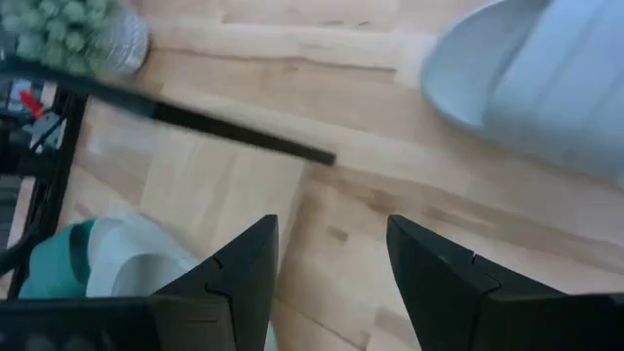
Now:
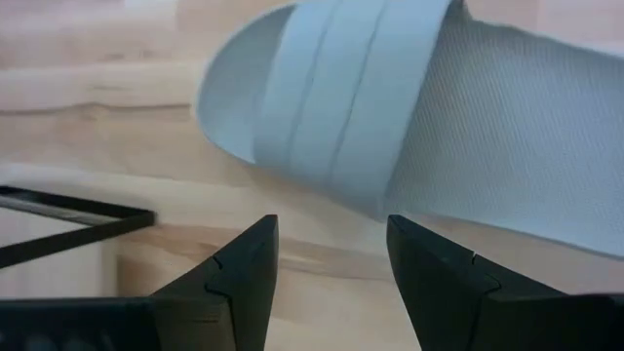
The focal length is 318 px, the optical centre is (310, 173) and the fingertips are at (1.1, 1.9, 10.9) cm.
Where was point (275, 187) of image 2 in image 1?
[469, 149]
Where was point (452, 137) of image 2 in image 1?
out of view
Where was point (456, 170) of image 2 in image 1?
out of view
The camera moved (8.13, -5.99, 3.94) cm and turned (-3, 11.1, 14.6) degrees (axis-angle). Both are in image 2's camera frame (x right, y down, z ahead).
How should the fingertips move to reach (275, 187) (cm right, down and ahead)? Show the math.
Same point in image 1: (469, 149)
Lens distortion: small
Corrected for the turn = (469, 149) rotated by (3, -11.1, -14.6) degrees = (387, 105)
Parallax in x = 387 − 275 = 112 px
Pixels from centre = 387 − 310 = 77 px
Depth = (focal length × move right − pixels from centre × move ahead) / parallax = (318 × 8.13 − 77 × 3.94) / 112 = (2585.34 − 303.38) / 112 = 2281.96 / 112 = 20.4 cm
Right of the camera = (x − centre x) × depth / focal length = (275 − 310) × 20.4 / 318 = -2.2 cm
Down from the camera = (y − centre y) × depth / focal length = (187 − 173) × 20.4 / 318 = 0.9 cm
Offset = (right, down, depth) − fingertips = (-2.2, 0.9, 20.4) − (1.1, 1.9, 10.9) = (-3.3, -1.0, 9.5) cm
Would the fingertips close on that exact spot? no
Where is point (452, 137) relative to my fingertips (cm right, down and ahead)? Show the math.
Same point in image 1: out of view, so can't triangulate
Estimated depth ≈ 16.6 cm
Right of the camera = (x − centre x) × depth / focal length = (452 − 310) × 16.6 / 318 = 7.4 cm
Down from the camera = (y − centre y) × depth / focal length = (137 − 173) × 16.6 / 318 = -1.9 cm
Offset = (right, down, depth) − fingertips = (7.4, -1.9, 16.6) − (1.1, 1.9, 10.9) = (6.3, -3.8, 5.7) cm
Would the fingertips close on that exact spot? no
